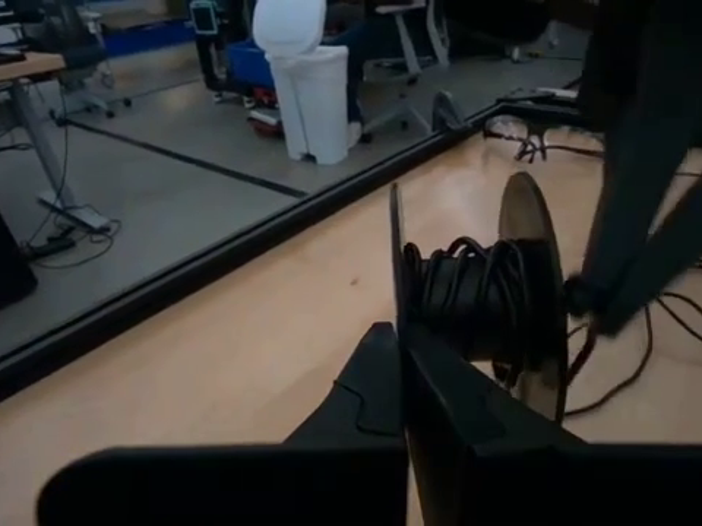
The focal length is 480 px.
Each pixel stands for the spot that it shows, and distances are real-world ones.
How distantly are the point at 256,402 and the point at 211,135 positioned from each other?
132.04 inches

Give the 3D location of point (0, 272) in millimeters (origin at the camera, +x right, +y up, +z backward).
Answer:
(-1235, -34, -1683)

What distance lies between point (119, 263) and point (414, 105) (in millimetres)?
2201

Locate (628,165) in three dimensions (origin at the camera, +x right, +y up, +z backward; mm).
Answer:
(59, 21, -99)

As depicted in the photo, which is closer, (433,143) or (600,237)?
(600,237)

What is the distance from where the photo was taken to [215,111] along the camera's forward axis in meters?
3.84

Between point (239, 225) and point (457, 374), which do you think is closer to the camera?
point (457, 374)

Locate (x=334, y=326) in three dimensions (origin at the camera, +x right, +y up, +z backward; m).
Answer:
(-0.011, -0.041, -0.307)

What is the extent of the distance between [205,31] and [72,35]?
3.833ft

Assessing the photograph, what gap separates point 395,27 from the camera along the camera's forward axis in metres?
2.82

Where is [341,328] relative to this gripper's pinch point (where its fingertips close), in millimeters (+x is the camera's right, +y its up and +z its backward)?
(-19, -22, -197)

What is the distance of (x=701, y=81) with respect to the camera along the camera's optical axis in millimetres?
95

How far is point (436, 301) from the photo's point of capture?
0.408 feet

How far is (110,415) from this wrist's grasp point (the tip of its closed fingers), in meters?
0.22

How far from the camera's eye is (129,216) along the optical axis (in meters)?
2.31

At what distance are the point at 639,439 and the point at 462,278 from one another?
162 millimetres

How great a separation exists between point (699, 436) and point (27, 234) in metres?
2.62

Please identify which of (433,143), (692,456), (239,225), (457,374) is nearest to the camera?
(692,456)

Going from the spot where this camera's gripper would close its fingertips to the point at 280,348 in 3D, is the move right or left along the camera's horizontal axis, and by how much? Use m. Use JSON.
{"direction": "left", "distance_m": 0.057}

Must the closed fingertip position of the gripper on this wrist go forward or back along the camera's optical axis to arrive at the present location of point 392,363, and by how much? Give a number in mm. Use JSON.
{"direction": "back", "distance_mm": 26}

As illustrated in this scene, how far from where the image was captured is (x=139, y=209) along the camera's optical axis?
93.17 inches

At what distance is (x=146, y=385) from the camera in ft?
0.91

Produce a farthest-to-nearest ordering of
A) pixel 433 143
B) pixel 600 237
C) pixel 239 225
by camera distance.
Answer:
pixel 239 225 > pixel 433 143 > pixel 600 237

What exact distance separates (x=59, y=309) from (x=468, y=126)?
1.67 m

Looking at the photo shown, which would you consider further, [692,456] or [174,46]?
[174,46]

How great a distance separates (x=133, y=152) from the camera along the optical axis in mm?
3143

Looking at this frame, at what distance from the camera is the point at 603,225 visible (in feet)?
0.33
